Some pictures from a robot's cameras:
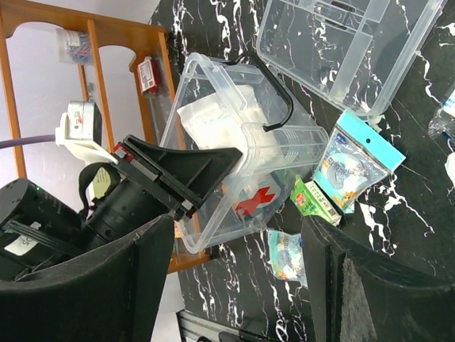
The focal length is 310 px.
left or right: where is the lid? right
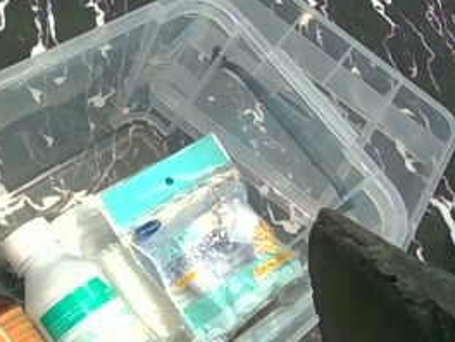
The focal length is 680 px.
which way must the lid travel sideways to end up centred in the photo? right
